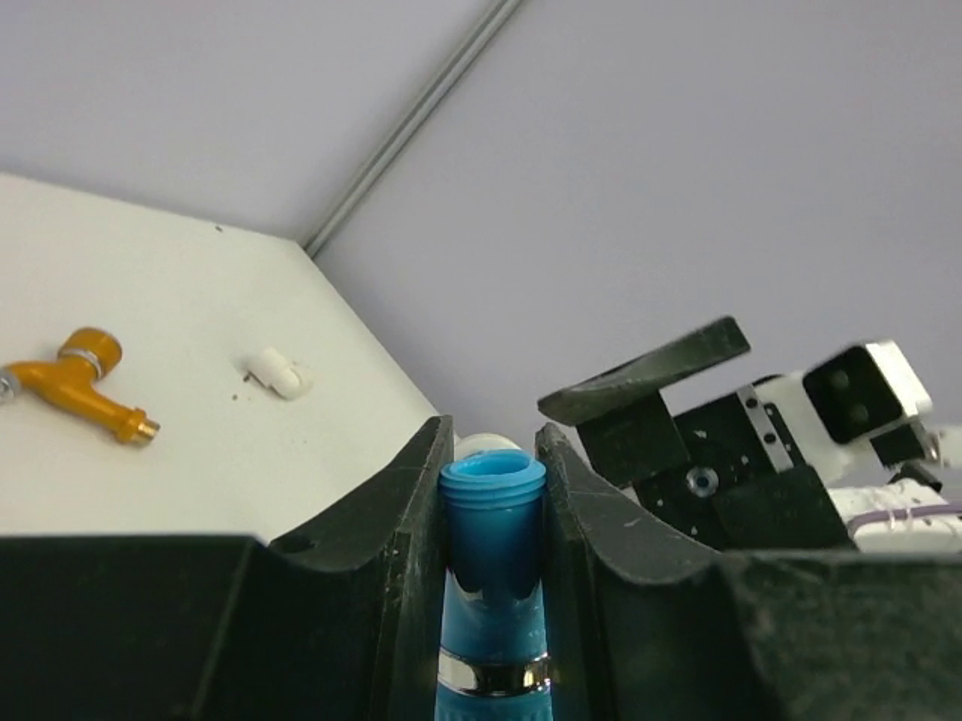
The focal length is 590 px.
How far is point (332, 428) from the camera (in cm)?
66.2
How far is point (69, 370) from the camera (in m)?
0.425
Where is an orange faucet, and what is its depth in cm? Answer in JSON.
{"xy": [75, 383], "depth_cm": 42.4}
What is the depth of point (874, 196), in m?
0.731
